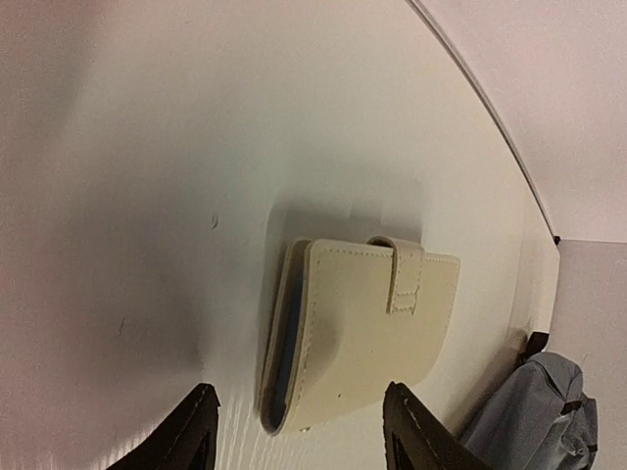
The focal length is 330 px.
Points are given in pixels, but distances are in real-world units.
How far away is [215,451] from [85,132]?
3.94 inches

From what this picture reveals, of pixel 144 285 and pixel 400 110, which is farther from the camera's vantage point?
pixel 400 110

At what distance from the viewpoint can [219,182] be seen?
0.342ft

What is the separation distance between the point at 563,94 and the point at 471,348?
0.914 feet

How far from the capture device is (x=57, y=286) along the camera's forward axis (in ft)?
0.24

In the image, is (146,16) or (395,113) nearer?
(146,16)

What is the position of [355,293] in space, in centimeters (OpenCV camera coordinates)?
(1.8, 2.3, 11.6)

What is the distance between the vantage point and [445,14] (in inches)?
8.91

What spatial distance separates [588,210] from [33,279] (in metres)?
0.76

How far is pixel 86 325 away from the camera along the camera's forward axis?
0.252ft

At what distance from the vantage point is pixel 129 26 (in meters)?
0.08

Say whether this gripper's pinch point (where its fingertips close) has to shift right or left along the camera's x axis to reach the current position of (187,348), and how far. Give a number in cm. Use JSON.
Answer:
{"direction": "left", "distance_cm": 3.8}

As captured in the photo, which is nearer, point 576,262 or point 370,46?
point 370,46

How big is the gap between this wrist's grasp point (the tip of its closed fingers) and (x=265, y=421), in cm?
3.7

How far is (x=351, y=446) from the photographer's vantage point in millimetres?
153

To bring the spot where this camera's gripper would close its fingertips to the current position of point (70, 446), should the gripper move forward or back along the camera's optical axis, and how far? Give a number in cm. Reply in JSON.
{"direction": "back", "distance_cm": 2.4}

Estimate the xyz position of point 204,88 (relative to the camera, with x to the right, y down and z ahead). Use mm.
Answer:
(-33, -46, 99)

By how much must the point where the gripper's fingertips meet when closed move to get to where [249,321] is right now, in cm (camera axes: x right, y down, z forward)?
(-2.0, -1.9, 1.9)

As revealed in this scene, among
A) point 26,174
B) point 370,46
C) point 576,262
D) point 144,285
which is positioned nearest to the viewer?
point 26,174

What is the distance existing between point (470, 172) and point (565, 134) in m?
0.23

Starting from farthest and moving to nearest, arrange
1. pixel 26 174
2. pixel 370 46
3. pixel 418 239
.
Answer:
1. pixel 418 239
2. pixel 370 46
3. pixel 26 174

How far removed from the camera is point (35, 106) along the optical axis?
0.07 metres

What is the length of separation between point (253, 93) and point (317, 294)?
0.07m

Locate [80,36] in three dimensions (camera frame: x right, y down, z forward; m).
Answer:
(-0.065, -0.056, 0.071)

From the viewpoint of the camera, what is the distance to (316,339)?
107 millimetres

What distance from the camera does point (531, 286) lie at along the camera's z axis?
420 millimetres

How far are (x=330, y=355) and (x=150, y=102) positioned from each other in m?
0.10
